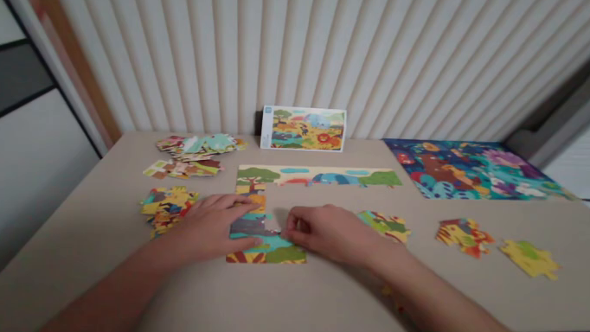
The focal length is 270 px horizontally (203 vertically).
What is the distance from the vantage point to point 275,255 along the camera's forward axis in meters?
0.380

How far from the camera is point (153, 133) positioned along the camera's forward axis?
22.23 inches

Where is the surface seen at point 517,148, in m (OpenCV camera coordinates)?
(0.510, -0.057, 0.658)

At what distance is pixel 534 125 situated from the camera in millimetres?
627

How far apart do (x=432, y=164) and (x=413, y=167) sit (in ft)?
0.164

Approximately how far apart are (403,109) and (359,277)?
44.2 cm

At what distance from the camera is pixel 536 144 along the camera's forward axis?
0.625 m

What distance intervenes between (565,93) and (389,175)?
0.418 m

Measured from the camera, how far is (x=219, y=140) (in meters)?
0.520

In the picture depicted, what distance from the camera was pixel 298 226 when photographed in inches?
15.70

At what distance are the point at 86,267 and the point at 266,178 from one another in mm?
286

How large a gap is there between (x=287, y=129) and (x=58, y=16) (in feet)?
1.488

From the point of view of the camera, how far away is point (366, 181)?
20.11 inches

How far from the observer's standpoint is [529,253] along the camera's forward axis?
43.6 cm

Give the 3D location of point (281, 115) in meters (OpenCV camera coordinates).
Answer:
(-0.028, -0.140, 0.544)

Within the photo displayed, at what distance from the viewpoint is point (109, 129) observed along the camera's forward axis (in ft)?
1.839

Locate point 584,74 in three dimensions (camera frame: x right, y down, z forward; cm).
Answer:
(54.5, -23.3, 52.2)
